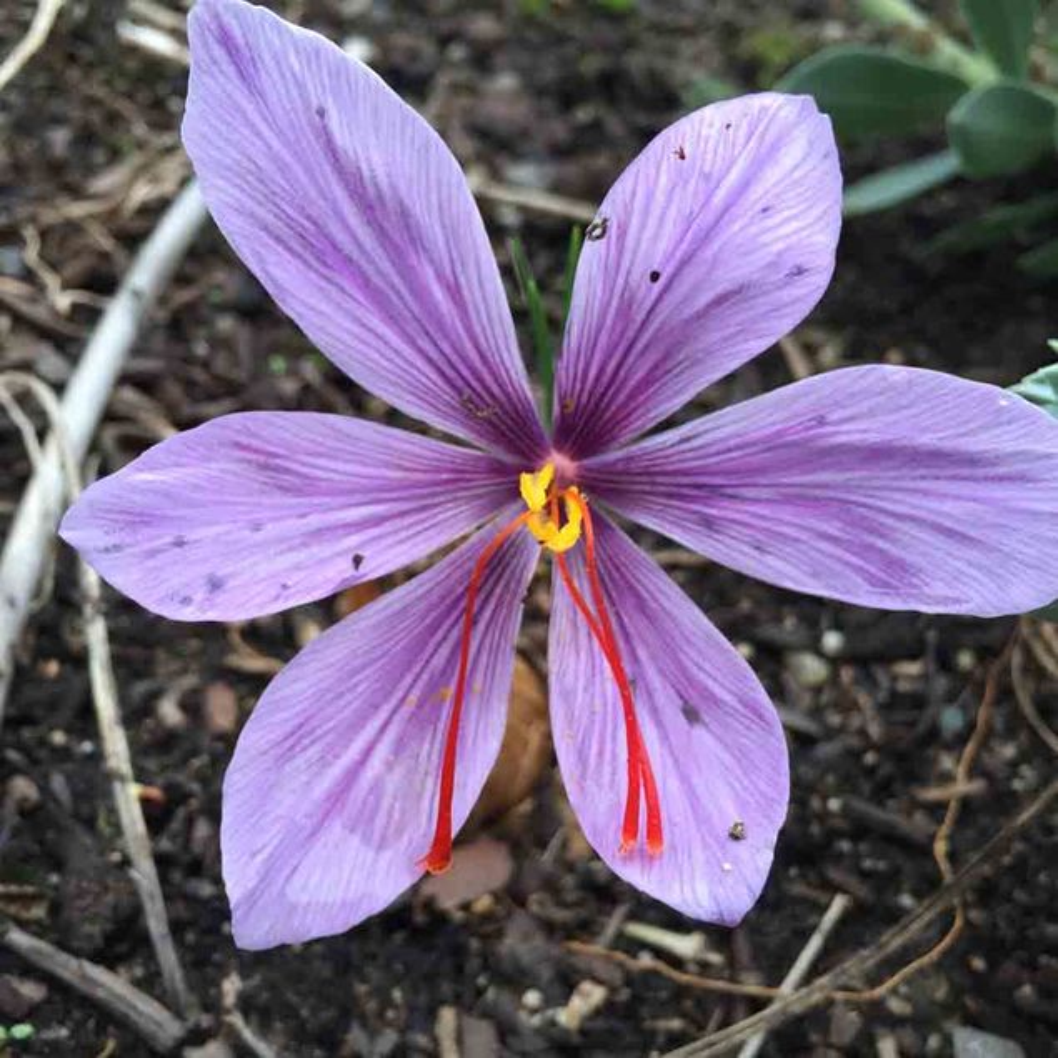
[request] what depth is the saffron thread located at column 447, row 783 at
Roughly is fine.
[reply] 0.17 m.
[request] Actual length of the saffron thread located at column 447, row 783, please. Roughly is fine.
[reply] 0.03 m.
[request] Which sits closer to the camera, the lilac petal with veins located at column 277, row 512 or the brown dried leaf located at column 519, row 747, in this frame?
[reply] The lilac petal with veins.
